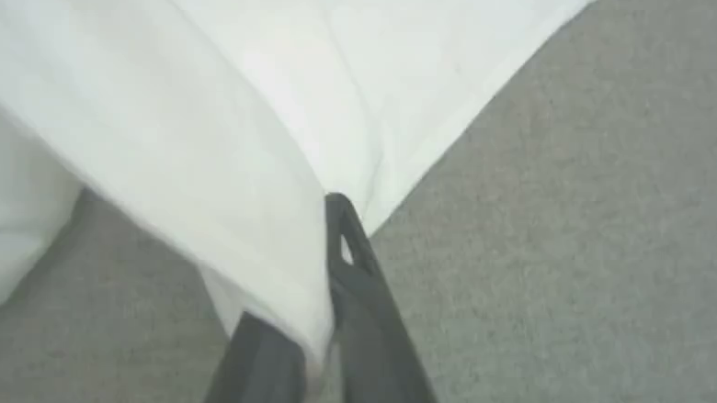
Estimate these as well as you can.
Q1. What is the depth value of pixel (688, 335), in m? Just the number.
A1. 0.175

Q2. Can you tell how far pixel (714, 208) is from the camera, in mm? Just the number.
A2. 189

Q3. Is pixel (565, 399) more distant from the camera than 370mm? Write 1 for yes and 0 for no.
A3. 0

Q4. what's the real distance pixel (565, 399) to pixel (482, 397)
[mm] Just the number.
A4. 28

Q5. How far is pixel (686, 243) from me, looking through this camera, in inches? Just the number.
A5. 7.2

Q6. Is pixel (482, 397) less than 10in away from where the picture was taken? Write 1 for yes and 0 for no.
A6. 1

